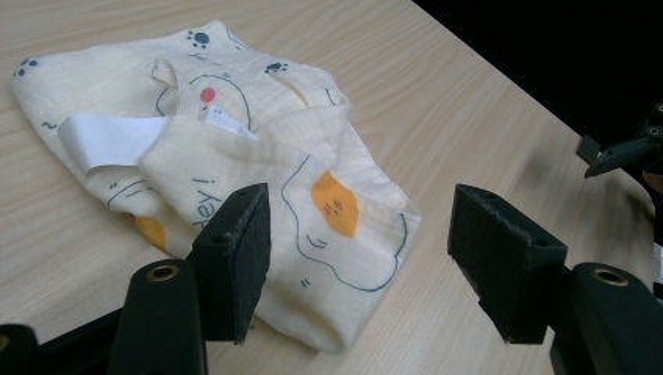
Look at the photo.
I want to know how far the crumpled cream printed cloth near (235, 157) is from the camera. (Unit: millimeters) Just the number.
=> 165
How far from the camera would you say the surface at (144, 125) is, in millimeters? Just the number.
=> 161
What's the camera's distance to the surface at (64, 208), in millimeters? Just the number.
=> 152
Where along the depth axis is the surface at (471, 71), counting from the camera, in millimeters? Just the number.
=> 357
